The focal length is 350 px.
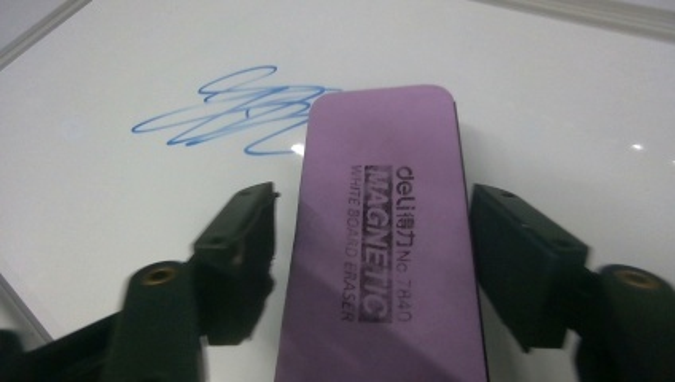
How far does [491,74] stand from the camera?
0.497 feet

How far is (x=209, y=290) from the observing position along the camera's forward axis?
6.9 centimetres

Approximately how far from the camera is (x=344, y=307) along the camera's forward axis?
7.9 cm

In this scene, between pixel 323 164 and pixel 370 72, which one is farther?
pixel 370 72

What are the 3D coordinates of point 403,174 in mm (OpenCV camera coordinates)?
(17, -4, 91)

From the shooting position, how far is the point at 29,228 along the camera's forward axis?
160 millimetres

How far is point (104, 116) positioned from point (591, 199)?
0.229 meters

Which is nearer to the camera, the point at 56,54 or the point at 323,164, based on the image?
the point at 323,164

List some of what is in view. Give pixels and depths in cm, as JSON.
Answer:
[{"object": "blue scribble", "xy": [231, 109], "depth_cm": 17.1}, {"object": "purple magnetic whiteboard eraser", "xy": [382, 239], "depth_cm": 8.5}]

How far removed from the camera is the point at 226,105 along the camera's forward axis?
173 mm

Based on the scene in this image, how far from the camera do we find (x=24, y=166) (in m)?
0.180

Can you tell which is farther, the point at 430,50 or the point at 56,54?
the point at 56,54

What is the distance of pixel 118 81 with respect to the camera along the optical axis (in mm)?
199

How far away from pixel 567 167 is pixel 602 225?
23 millimetres

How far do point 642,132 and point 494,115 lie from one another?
5.1cm

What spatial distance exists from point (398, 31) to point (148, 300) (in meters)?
0.165

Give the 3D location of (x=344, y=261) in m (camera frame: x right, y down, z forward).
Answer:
(0.002, 0.017, 0.084)

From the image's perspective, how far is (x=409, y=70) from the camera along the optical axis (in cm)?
16.1
